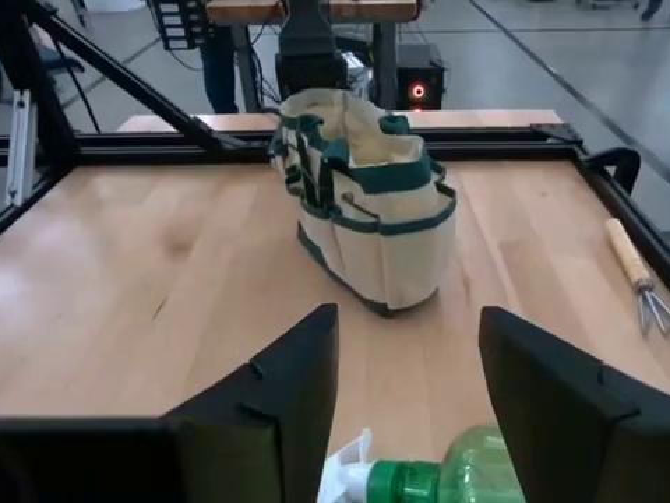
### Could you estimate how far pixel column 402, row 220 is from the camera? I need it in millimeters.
337

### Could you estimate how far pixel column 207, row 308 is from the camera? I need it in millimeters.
426

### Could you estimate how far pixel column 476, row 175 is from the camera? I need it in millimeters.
596

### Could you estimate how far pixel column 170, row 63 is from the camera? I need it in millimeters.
3523

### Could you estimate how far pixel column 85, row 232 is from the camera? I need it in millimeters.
539

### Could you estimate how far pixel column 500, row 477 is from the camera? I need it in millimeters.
218

